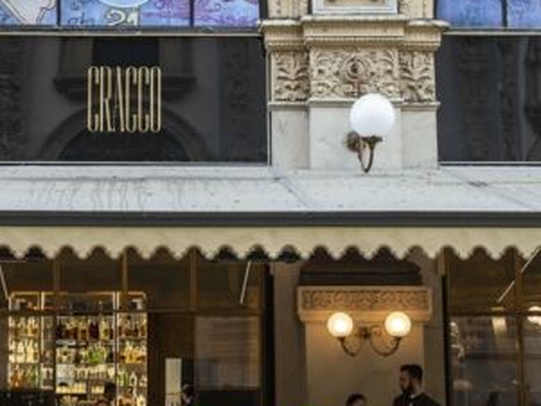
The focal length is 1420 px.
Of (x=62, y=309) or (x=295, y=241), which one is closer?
(x=295, y=241)

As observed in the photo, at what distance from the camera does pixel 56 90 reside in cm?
1401

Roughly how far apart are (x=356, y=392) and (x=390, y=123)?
281cm

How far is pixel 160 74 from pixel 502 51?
3.42m

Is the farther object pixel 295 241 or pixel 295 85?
pixel 295 85

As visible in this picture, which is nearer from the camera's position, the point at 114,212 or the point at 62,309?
the point at 114,212

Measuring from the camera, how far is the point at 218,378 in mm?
14561

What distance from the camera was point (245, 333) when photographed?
47.8 feet

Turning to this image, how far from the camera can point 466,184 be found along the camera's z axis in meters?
12.8

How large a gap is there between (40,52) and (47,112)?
0.61 m

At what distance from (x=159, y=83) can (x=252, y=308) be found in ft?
8.17

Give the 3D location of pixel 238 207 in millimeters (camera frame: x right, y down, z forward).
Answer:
(-247, 34, 10801)

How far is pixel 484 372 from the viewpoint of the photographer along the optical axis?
48.4ft

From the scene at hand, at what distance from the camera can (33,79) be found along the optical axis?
14002mm

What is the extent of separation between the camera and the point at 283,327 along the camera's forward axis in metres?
14.3

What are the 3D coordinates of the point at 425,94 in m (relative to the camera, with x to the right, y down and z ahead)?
(1.51, -1.07, 14.14)

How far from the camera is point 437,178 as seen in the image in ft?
43.3

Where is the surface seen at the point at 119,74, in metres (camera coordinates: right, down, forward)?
(-1.50, -1.28, 14.06)

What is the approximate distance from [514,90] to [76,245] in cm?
578

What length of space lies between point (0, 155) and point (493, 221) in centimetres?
542

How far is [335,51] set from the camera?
46.0ft
